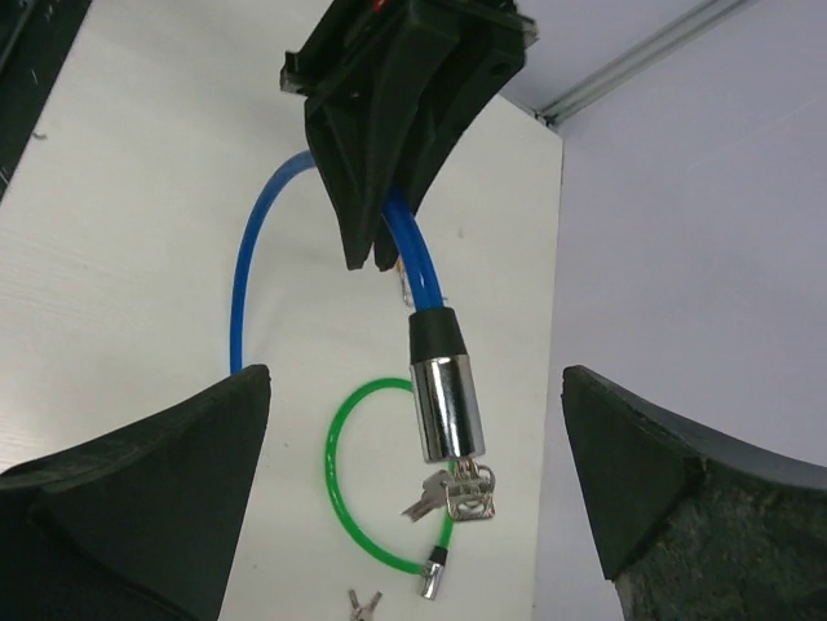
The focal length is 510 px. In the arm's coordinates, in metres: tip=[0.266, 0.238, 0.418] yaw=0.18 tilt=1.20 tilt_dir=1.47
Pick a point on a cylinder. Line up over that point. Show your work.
Cylinder: pixel (443, 382)
Going straight down, the gripper lands at: (169, 420)
Offset right in the picture ≈ 0.032 m
Offset up in the picture ≈ 0.004 m
Picture right, in the arm's axes = (cos(yaw), sin(yaw)) = (cos(0.18), sin(0.18)) = (0.984, 0.179)
Picture up, in the arm's axes = (-sin(yaw), cos(yaw)) = (-0.179, 0.984)
Move = offset right * picture right + offset up * picture up = 0.032 * (0.984, 0.179) + 0.004 * (-0.179, 0.984) = (0.031, 0.010) m
Target = tip + move = (0.266, 0.238) + (0.031, 0.010) = (0.297, 0.248) m
Length of the move = sqrt(0.031^2 + 0.010^2) = 0.033 m
Lined up before the move (within 0.02 m)? 0.033 >= 0.02, so no
